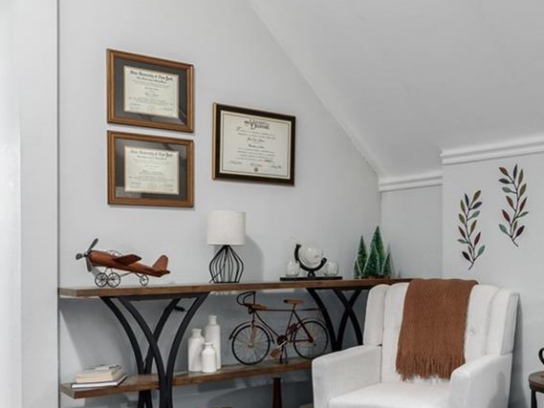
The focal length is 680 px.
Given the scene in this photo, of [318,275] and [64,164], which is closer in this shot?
[64,164]

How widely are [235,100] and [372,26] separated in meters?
0.81

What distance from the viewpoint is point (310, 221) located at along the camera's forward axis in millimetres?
3851

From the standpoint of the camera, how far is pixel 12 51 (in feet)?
10.3

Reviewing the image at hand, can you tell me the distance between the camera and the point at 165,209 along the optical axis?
11.2ft

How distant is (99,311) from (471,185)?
1920 mm

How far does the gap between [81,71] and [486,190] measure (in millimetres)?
1978

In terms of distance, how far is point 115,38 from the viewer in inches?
131

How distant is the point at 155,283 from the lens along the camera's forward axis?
3.25 meters

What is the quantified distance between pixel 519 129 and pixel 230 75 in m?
1.50

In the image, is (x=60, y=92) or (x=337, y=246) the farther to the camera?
(x=337, y=246)

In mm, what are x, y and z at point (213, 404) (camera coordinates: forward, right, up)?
(3505, -288, -1048)

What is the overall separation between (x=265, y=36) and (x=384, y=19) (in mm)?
803

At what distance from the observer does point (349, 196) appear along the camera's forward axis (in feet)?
13.2

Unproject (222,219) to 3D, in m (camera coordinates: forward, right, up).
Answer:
(3.24, -0.21, -0.08)

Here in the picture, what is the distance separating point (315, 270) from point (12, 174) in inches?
59.5

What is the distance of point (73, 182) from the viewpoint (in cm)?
317

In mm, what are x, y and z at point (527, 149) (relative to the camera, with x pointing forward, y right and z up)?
(3136, 1230, 260)

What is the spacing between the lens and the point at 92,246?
318cm

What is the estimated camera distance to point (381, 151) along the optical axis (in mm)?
3984

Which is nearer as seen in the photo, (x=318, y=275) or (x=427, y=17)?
(x=427, y=17)
